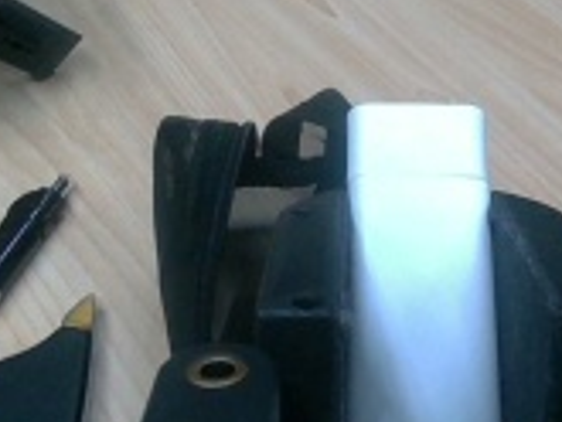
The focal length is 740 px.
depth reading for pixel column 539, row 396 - 8cm
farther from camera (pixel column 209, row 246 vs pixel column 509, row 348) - pixel column 209, row 246
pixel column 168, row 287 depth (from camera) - 19cm
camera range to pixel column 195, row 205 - 19cm
